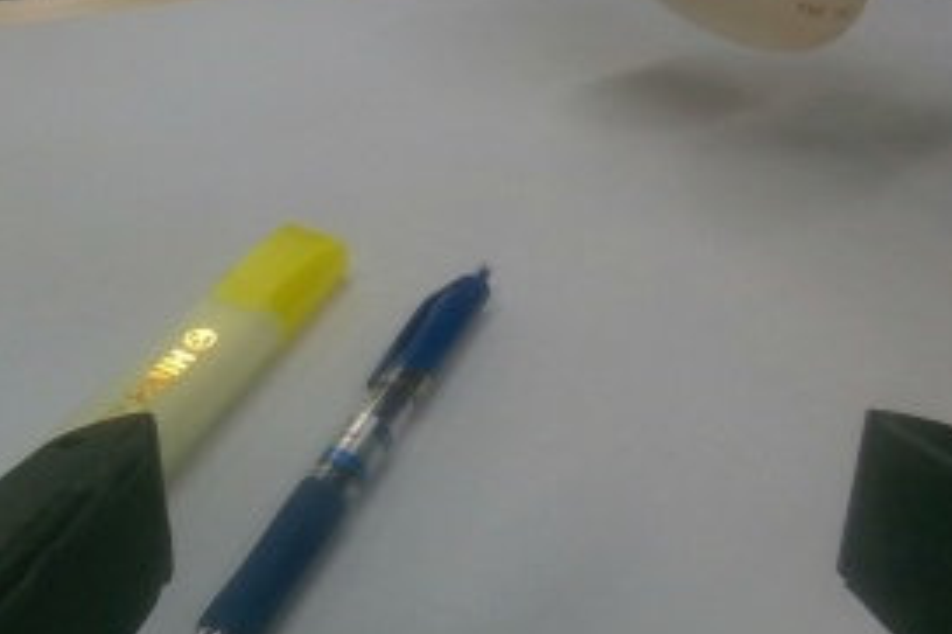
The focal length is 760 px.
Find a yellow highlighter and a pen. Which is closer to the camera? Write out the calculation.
Yellow highlighter: pixel (190, 376), depth ≈ 17.8 cm
Pen: pixel (236, 618), depth ≈ 14.2 cm
Depths: 14.2 < 17.8
Closer to the camera: pen
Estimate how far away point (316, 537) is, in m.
0.16
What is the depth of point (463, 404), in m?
0.20
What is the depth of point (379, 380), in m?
0.19
